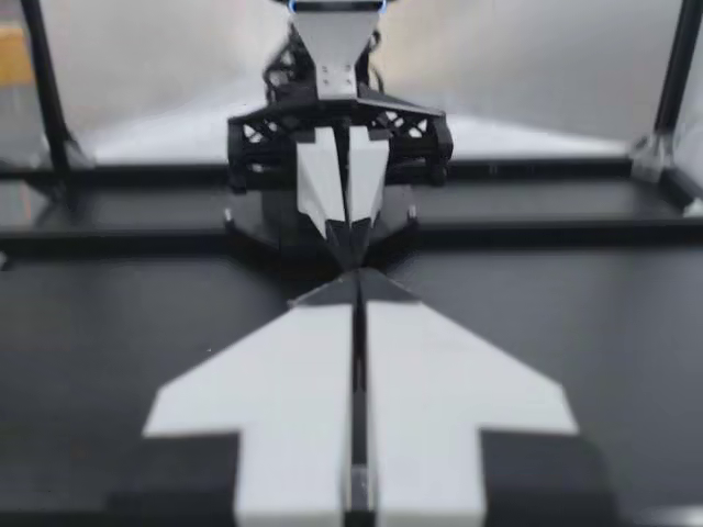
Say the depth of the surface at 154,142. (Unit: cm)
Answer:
Around 92 cm
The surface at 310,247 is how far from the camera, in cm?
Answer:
Around 60 cm
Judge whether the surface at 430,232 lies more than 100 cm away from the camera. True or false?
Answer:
False
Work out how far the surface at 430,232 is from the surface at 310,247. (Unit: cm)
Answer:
Around 12 cm
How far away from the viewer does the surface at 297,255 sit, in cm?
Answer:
Around 61 cm
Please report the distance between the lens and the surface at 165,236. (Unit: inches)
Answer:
Around 25 in
